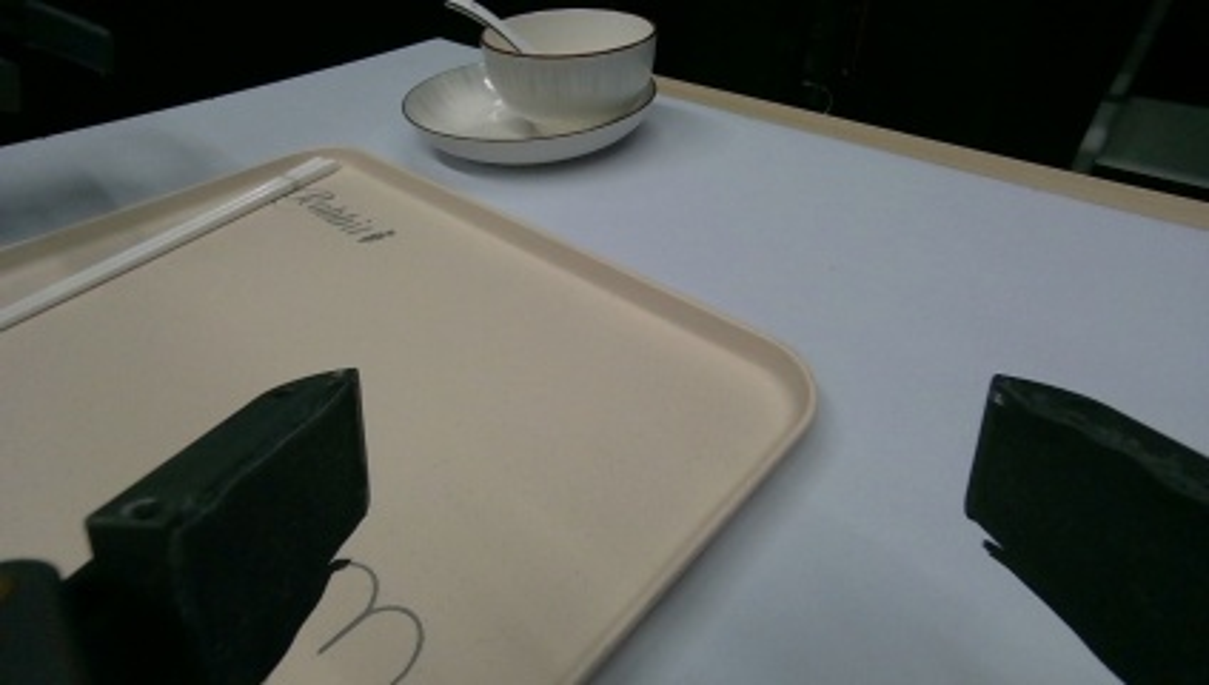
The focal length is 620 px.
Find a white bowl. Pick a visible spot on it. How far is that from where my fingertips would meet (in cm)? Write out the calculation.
Where the fingertips would meet: pixel (652, 378), depth ≈ 11.2 cm
White bowl: pixel (580, 81), depth ≈ 38.0 cm
Ahead = object depth - fingertip depth = 38.0 - 11.2 = 26.8 cm
Right of the fingertips ≈ -2.3 cm
Down from the fingertips ≈ -16.6 cm
Total distance = sqrt(ahead^2 + right^2 + down^2) = sqrt(26.8^2 + (-2.3)^2 + (-16.6)^2) = 31.6 cm
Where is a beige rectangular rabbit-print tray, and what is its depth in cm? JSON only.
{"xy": [585, 412], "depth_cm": 23.5}
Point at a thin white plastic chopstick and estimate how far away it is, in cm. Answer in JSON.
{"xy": [317, 166], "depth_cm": 40.3}
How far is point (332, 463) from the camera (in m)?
0.078
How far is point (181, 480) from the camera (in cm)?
6.1
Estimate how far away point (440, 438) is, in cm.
22.8
